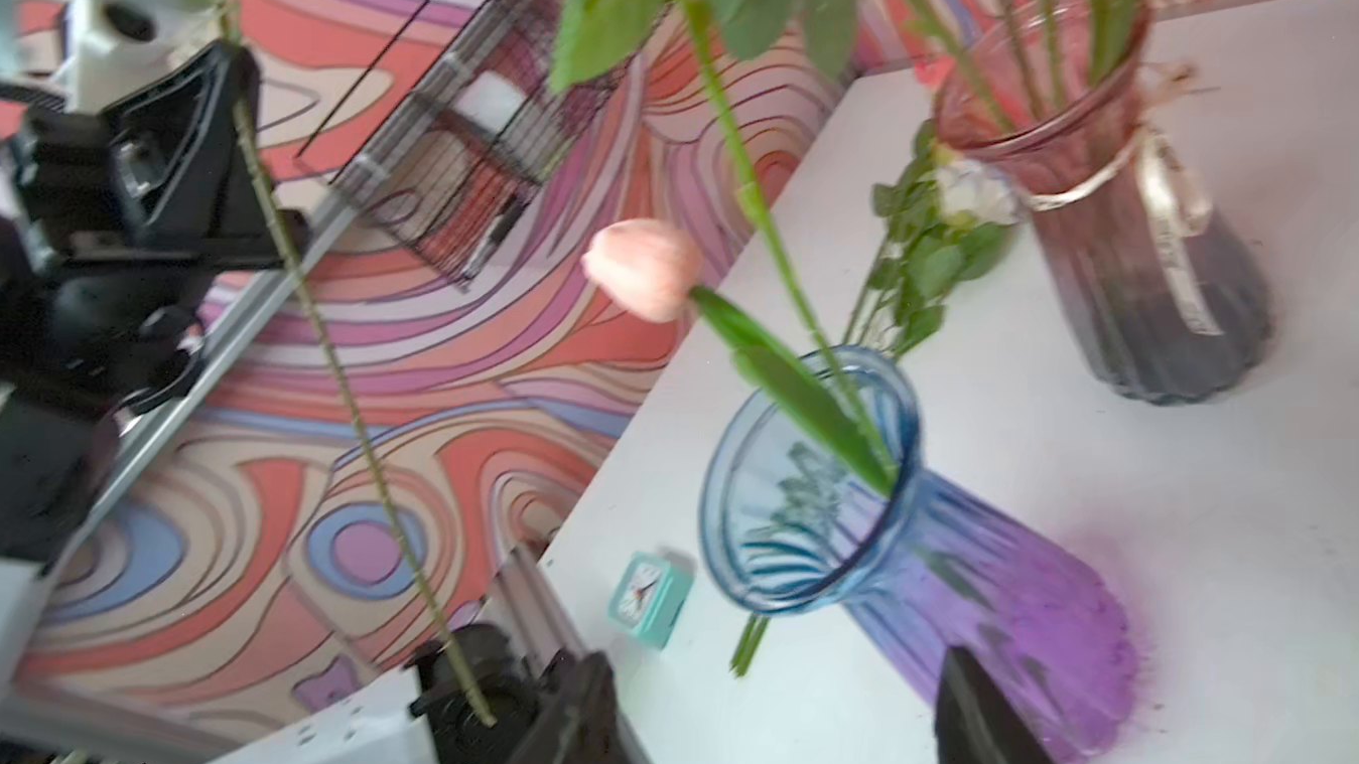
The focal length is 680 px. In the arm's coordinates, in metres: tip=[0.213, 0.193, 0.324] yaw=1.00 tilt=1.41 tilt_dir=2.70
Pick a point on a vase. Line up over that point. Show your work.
Vase: at (933, 568)
Where the gripper would land: below the picture
Offset right in the picture ≈ -0.030 m
Offset up in the picture ≈ 0.096 m
Picture right, in the arm's axes = (cos(yaw), sin(yaw)) = (cos(1.00), sin(1.00)) = (0.540, 0.841)
Picture up, in the arm's axes = (-sin(yaw), cos(yaw)) = (-0.841, 0.540)
Move = offset right · picture right + offset up · picture up = -0.030 · (0.540, 0.841) + 0.096 · (-0.841, 0.540) = (-0.097, 0.027) m
New position = tip + move = (0.213, 0.193) + (-0.097, 0.027) = (0.116, 0.220) m
Distance to move = √((-0.097)² + 0.027²) = 0.101 m
Lined up already (within 0.02 m)? 0.101 ≥ 0.02, so no
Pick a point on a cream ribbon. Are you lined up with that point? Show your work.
Cream ribbon: at (1175, 194)
Where the gripper would land: below the picture
Offset right in the picture ≈ 0.116 m
Offset up in the picture ≈ 0.218 m
Picture right, in the arm's axes = (cos(yaw), sin(yaw)) = (cos(1.00), sin(1.00)) = (0.540, 0.841)
Picture up, in the arm's axes = (-sin(yaw), cos(yaw)) = (-0.841, 0.540)
Move = offset right · picture right + offset up · picture up = 0.116 · (0.540, 0.841) + 0.218 · (-0.841, 0.540) = (-0.121, 0.215) m
New position = tip + move = (0.213, 0.193) + (-0.121, 0.215) = (0.092, 0.408) m
Distance to move = √((-0.121)² + 0.215²) = 0.247 m
Lined up (within 0.02 m)? 0.247 ≥ 0.02, so no
